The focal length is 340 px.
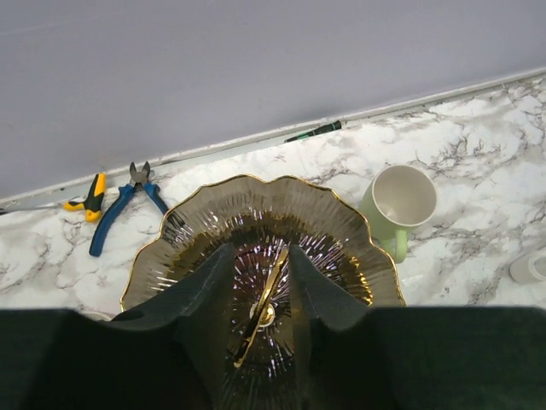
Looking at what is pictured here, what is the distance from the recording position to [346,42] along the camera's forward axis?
426 mm

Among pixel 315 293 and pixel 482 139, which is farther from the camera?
pixel 482 139

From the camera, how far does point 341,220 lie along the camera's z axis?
0.227 m

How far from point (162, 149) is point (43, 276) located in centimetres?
24.2

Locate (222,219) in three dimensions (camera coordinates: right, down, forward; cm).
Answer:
(-3.6, 0.7, 22.4)

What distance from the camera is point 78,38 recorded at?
32.0 centimetres

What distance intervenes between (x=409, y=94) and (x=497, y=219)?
0.816 feet

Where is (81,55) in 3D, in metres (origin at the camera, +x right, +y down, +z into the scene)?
(-0.198, -0.156, 0.337)

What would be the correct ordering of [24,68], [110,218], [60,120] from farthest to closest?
[110,218] → [60,120] → [24,68]

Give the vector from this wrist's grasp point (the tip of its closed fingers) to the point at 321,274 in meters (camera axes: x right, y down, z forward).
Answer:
(0.021, 0.002, -0.043)

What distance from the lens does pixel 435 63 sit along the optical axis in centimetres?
51.6

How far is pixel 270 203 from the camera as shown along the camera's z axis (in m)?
0.227

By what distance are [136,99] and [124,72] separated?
0.144ft

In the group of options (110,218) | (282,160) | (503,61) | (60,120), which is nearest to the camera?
(60,120)

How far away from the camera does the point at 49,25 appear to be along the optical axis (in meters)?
0.301

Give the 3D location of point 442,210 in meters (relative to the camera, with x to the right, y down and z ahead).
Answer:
(0.253, 0.002, 0.504)

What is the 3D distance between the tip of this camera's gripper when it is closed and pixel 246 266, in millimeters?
79

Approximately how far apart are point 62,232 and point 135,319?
494 mm

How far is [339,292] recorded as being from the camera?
0.092 meters

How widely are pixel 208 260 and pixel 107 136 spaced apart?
40.6 centimetres

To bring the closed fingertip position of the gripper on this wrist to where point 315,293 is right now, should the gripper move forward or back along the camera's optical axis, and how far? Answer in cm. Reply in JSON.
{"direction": "back", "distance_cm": 5.9}

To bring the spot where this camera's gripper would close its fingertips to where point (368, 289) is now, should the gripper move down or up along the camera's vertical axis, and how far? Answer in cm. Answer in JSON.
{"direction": "down", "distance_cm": 3.3}

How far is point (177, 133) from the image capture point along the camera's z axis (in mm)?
492

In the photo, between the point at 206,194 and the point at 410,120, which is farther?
the point at 410,120

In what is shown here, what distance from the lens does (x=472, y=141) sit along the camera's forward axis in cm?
54.9

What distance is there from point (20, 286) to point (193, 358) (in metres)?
0.501

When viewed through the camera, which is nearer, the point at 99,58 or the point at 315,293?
the point at 315,293
